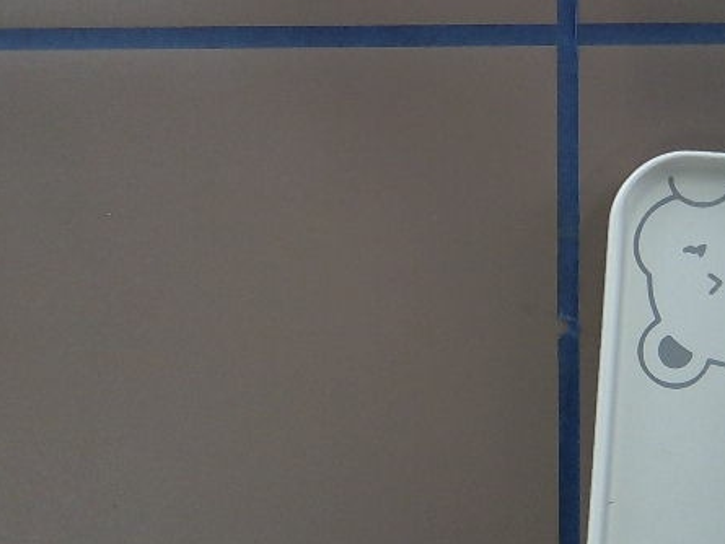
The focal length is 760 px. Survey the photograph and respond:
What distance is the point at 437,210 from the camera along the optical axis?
35.2 centimetres

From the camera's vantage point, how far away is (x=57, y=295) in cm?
36.5

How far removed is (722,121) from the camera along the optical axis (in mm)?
342

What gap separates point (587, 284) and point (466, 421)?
0.282 ft

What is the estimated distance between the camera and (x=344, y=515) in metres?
0.366

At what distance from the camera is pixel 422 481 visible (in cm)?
36.3

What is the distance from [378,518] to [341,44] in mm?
224

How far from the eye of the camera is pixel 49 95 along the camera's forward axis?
1.174 ft

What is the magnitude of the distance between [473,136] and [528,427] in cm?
14.0

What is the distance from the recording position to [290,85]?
0.352 m

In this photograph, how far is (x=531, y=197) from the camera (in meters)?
0.350

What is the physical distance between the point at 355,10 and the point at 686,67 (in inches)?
6.15

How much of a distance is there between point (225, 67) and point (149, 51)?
1.42 inches

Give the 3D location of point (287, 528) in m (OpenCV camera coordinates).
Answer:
(-0.035, 0.121, 0.368)

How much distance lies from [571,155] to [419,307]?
0.329 feet

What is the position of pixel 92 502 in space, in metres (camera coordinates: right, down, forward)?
(-0.127, 0.109, 0.372)

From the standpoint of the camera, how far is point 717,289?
1.137 ft

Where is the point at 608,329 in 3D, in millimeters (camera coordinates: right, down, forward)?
(115, 27, 349)
